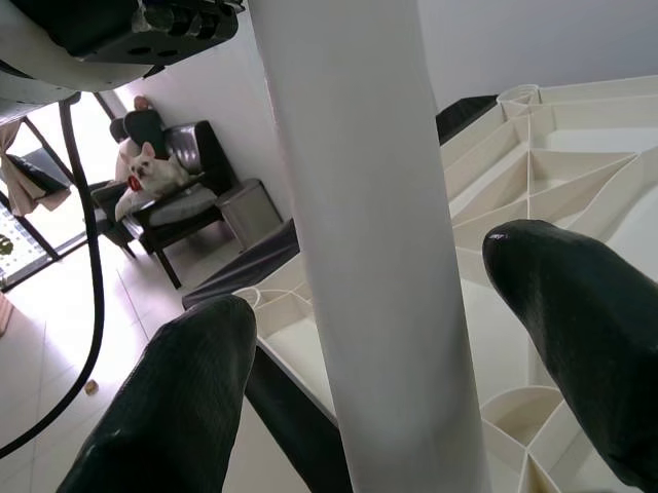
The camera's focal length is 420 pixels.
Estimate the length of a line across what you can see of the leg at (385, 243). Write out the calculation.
Actual span: about 3.4 cm
Opposite edges: (303, 257), (452, 232)
Span in the image = sqrt((452 - 303)^2 + (257 - 232)^2) = 151 px
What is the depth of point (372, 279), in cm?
8.6
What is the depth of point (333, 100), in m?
0.082
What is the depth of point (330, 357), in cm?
9.6
